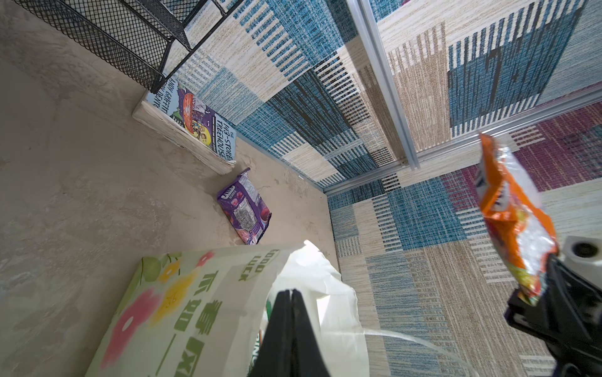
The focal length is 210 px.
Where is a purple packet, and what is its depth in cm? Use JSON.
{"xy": [247, 212], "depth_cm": 46.9}
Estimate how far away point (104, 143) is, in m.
0.318
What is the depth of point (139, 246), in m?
0.311
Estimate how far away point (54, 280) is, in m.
0.235
